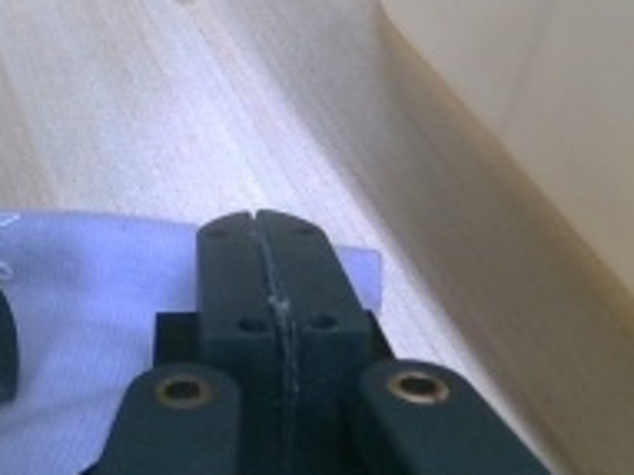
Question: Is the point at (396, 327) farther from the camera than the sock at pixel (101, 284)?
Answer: Yes.

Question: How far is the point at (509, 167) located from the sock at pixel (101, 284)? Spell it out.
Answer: Three inches.

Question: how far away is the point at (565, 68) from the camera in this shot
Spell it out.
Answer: Four inches.

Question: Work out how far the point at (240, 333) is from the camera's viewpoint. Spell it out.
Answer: Three inches.

